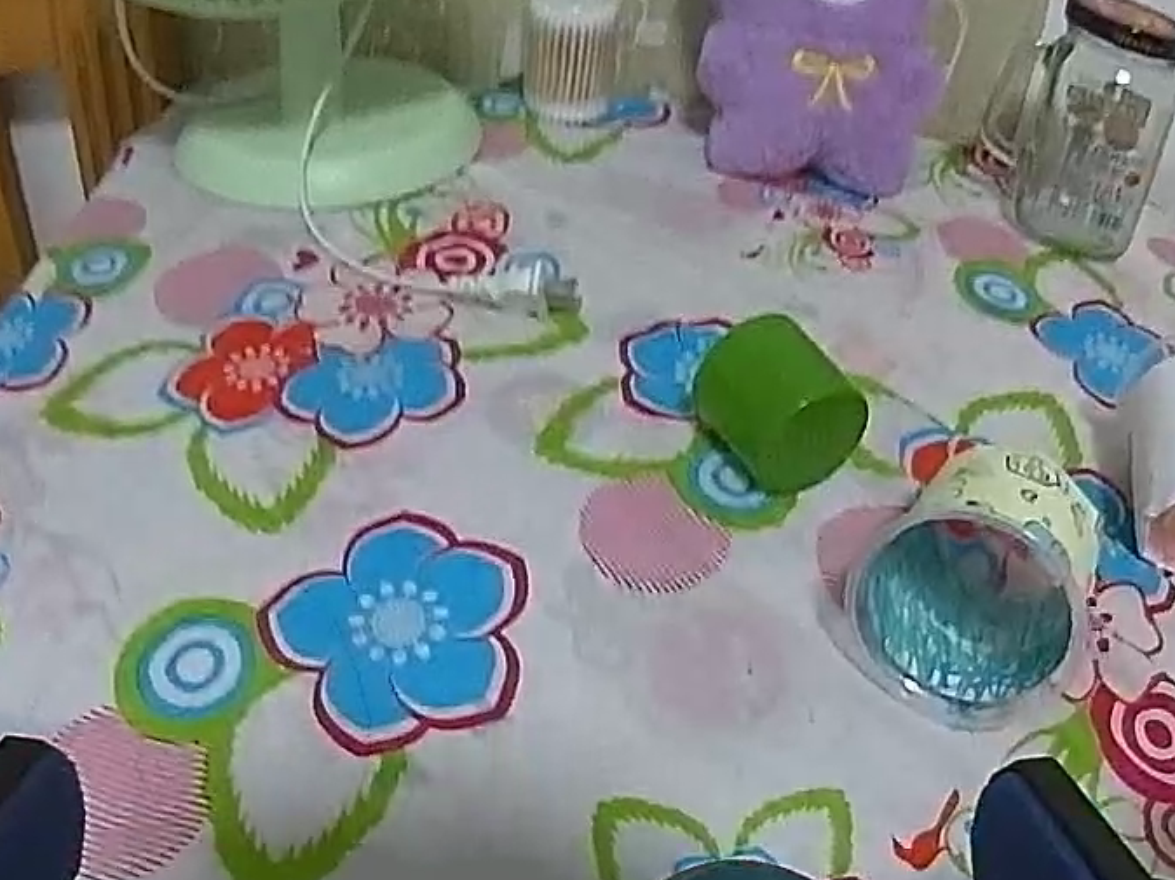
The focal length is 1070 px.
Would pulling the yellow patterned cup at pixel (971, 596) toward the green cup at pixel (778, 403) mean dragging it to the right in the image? No.
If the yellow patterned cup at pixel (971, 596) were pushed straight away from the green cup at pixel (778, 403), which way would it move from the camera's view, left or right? Right.
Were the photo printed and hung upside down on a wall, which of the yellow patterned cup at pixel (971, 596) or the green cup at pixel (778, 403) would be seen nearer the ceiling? The yellow patterned cup.
